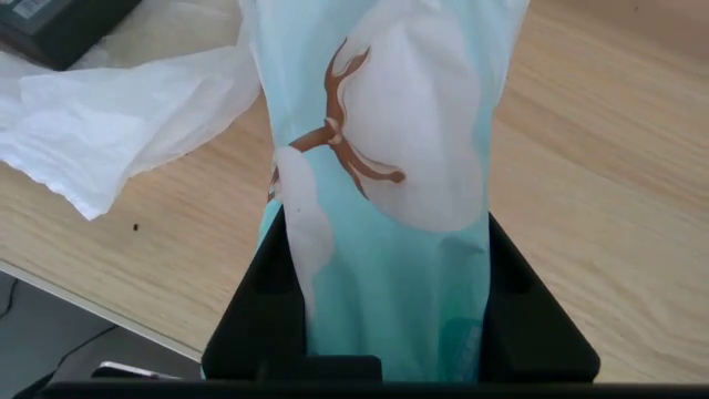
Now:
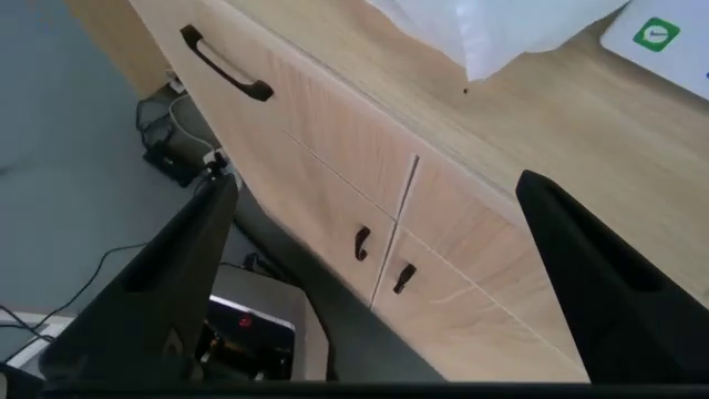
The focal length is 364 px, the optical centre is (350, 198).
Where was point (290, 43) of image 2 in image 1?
out of view
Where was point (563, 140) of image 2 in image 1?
[248, 259]
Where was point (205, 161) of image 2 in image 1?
hidden
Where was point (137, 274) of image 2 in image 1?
on the gripper
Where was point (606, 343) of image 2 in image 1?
on the gripper
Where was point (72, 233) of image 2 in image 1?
out of view
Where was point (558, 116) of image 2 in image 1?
[243, 232]
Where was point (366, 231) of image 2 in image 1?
hidden
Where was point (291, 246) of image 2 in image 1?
hidden
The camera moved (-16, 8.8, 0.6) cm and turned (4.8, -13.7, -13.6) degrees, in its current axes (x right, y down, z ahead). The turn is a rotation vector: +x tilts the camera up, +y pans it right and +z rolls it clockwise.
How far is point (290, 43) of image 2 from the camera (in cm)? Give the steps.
Match in image 1: out of view, so can't triangulate
Depth ≈ 27.7 cm
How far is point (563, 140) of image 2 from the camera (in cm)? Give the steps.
Match in image 1: (248, 259)
Lens distortion: small
Without the rotation = (248, 259) rotated by (-4.8, 13.7, 13.6) degrees = (321, 272)
Parallax in x = 321 - 563 = -242 px
Pixels from centre = 321 - 350 = -29 px
Depth = (focal length * move right - pixels from centre * move ahead) / parallax = (364 * (-16) - (-29) * 0.6) / (-242) = (-5824 - (-17.4)) / (-242) = -5806.6 / (-242) = 24.0 cm
